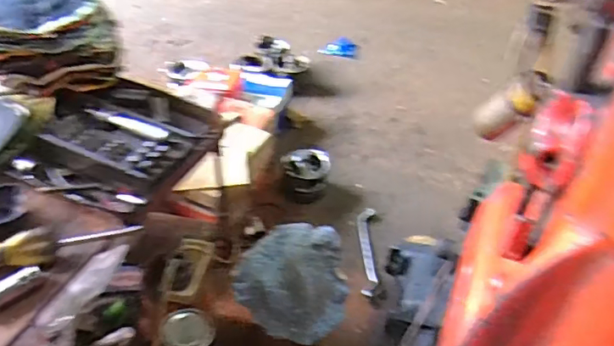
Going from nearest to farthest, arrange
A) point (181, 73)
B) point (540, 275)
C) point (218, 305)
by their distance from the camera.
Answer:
point (540, 275) → point (218, 305) → point (181, 73)

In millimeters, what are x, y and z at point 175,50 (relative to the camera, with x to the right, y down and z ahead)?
(-388, -361, 1572)

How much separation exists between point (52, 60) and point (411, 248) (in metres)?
0.608

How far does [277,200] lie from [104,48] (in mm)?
494

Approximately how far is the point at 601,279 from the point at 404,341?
17.71 inches

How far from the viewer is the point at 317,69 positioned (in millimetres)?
1690

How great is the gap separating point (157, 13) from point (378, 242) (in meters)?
1.170

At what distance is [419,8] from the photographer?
1906 millimetres

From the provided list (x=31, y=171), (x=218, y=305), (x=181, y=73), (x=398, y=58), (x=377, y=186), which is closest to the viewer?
(x=31, y=171)

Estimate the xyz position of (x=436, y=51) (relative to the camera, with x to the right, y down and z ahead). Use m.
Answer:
(0.399, -0.376, 1.651)

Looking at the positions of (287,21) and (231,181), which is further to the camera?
(287,21)

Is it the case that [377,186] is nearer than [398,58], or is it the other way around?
[377,186]

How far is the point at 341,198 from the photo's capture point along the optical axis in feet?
3.628

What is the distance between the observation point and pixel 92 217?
1.904 feet

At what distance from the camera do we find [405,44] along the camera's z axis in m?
1.711

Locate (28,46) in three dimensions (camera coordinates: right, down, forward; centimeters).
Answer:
(-33.6, -15.3, 64.4)

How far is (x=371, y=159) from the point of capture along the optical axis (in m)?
1.215

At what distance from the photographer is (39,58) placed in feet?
2.168

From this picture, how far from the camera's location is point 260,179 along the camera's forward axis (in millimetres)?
1103

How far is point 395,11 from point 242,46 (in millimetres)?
611

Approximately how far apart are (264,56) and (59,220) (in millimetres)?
932

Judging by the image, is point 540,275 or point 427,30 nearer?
point 540,275

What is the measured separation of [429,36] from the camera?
1.738 metres
